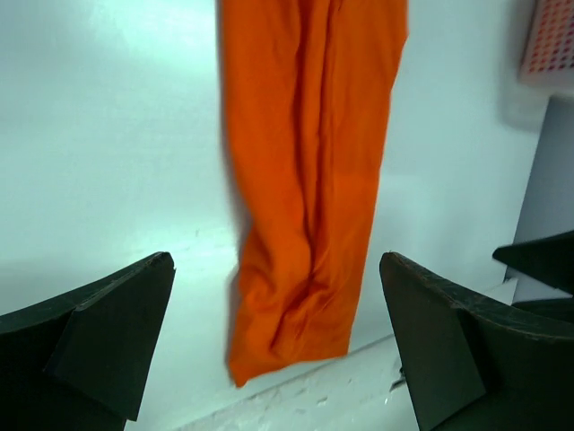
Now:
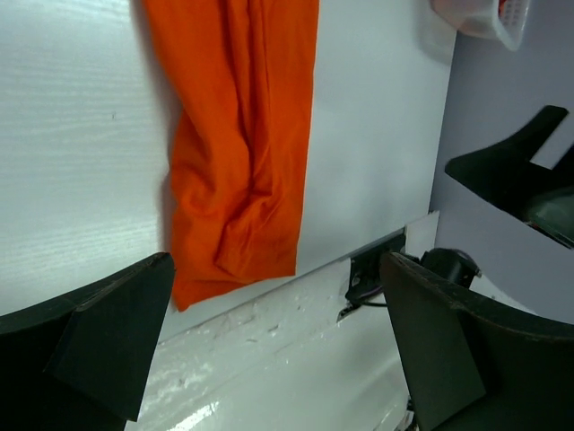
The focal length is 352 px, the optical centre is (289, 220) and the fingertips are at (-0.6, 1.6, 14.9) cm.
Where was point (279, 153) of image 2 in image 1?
[339, 251]
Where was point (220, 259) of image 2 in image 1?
[276, 346]
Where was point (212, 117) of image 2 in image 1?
[278, 231]
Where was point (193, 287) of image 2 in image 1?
[250, 367]
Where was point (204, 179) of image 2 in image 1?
[268, 281]
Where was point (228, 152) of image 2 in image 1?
[290, 256]
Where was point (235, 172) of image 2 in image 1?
[296, 271]
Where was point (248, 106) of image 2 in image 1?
[313, 214]
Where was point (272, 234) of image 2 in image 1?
[327, 319]
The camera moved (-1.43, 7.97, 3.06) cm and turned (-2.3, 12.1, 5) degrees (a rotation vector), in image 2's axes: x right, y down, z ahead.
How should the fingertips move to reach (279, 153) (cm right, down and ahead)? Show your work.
Match in image 1: (339, 251)
Lens distortion: small
Without the rotation = (339, 251) rotated by (2.3, -12.1, -5) degrees = (266, 235)
Disparity in y = 235 - 153 = 82 px
Pixels from centre = 235 - 220 = 15 px
Depth = (focal length · move down - pixels from centre · move ahead) / disparity = (352 · 7.97 - 15 · 3.06) / 82 = (2805.44 - 45.9) / 82 = 2759.54 / 82 = 33.7 cm
Right of the camera = (x - centre x) · depth / focal length = (279 - 289) · 33.7 / 352 = -1.0 cm
Down from the camera = (y - centre y) · depth / focal length = (153 - 220) · 33.7 / 352 = -6.4 cm
From the fingertips = (right, down, depth) - fingertips = (-1.0, -6.4, 33.7) - (-0.6, 1.6, 14.9) = (-0.4, -8.0, 18.8) cm
Between the fingers? no
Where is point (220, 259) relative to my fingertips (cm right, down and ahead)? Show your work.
Match in image 1: (276, 346)
Lens distortion: small
Without the rotation = (276, 346) rotated by (2.3, -12.1, -5) degrees = (211, 337)
Disparity in y = 337 - 259 = 78 px
Pixels from centre = 337 - 220 = 117 px
Depth = (focal length · move down - pixels from centre · move ahead) / disparity = (352 · 7.97 - 117 · 3.06) / 78 = (2805.44 - 358.02) / 78 = 2447.42 / 78 = 31.4 cm
Right of the camera = (x - centre x) · depth / focal length = (220 - 289) · 31.4 / 352 = -6.2 cm
Down from the camera = (y - centre y) · depth / focal length = (259 - 220) · 31.4 / 352 = 3.5 cm
From the fingertips = (right, down, depth) - fingertips = (-6.2, 3.5, 31.4) - (-0.6, 1.6, 14.9) = (-5.6, 1.9, 16.5) cm
Between the fingers? no
